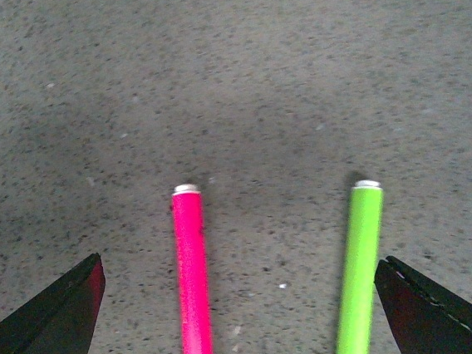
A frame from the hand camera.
[INFO] fingertip plane to the green marker near column 367, row 193 (centimeters): 7.6
[INFO] L/R offset to the green marker near column 367, row 193 (centimeters): 7.8 right
[INFO] fingertip move to the pink pen near column 198, row 348 (centimeters): 1.2 left; 8.2 down; 2.8 forward
